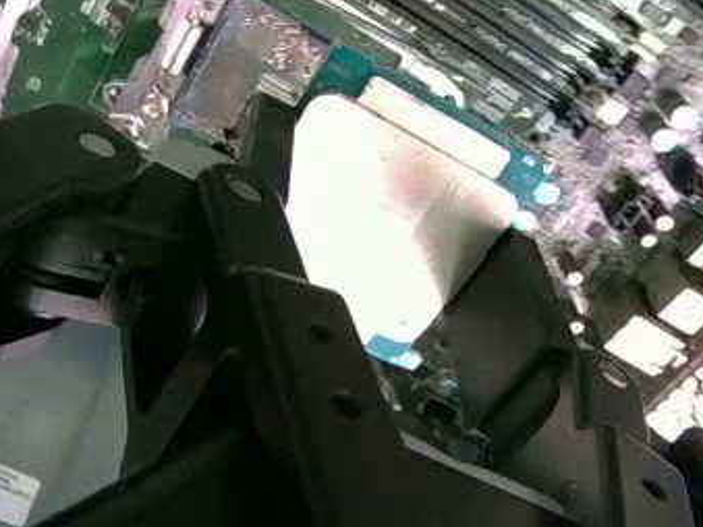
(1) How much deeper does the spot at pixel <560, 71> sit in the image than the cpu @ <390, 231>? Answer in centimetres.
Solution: Around 10.7cm deeper.
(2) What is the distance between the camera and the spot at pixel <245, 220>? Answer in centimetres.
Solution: It's 10.7cm away.
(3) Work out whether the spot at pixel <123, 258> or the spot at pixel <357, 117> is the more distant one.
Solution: The spot at pixel <357, 117> is the more distant one.
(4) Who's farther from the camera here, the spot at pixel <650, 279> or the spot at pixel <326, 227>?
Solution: The spot at pixel <650, 279> is deeper.
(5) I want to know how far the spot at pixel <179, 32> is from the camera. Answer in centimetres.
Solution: Maybe 25.1cm.
